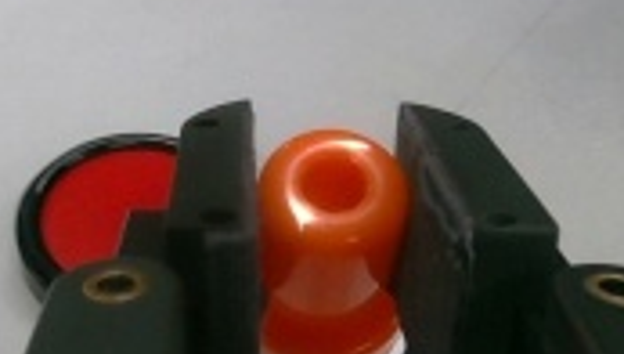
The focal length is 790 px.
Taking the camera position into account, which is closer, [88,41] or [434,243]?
[434,243]

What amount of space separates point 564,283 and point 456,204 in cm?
1.5

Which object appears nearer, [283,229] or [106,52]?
[283,229]

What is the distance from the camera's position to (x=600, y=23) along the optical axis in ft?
1.18

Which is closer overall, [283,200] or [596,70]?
[283,200]

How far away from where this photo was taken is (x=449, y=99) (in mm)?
300

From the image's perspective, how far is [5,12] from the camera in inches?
11.33

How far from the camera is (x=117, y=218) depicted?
0.21m

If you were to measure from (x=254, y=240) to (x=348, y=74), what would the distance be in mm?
225

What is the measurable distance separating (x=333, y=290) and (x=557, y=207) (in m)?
0.19

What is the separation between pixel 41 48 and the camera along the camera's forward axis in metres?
0.28

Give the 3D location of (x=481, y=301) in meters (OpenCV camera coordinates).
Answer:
(0.018, 0.013, 0.083)

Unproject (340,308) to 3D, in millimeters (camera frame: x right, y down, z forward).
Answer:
(4, 17, 102)

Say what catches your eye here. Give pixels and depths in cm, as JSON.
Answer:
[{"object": "small orange stamp", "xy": [330, 258], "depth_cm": 9.7}]

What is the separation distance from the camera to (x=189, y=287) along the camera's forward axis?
8.0 centimetres

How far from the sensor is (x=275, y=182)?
0.329ft

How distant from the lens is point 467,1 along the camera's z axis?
0.35 m

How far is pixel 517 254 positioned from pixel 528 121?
228 millimetres
